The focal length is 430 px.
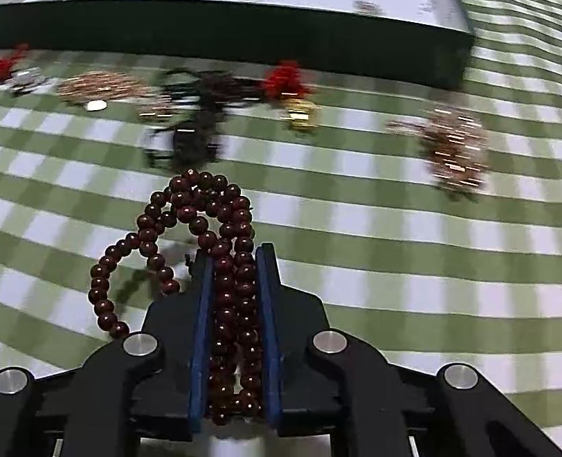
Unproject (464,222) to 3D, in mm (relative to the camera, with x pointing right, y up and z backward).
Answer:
(74, 0, -161)

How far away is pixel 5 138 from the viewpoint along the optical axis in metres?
0.18

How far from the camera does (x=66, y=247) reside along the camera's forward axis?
14.6cm

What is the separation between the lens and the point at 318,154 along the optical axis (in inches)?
7.06

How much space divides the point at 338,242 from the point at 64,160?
123mm

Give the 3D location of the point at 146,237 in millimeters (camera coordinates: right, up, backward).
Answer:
(-42, -3, -130)

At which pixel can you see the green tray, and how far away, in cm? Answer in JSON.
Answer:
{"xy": [216, 32], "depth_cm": 20.0}

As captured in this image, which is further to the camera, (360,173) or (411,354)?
(360,173)

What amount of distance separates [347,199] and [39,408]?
0.430 feet

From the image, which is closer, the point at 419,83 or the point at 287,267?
the point at 287,267

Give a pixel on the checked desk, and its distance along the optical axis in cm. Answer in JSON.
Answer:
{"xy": [542, 302], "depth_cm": 14.1}

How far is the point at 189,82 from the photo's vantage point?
20.4 centimetres

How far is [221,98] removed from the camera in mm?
187

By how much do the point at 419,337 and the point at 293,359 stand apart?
0.07m

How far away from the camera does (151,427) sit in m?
0.07

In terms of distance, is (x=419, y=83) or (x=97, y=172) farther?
(x=419, y=83)

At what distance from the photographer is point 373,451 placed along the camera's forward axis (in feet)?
0.18

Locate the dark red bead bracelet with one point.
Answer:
(203, 240)

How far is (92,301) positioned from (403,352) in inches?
3.92

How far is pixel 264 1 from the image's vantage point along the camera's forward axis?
0.840ft
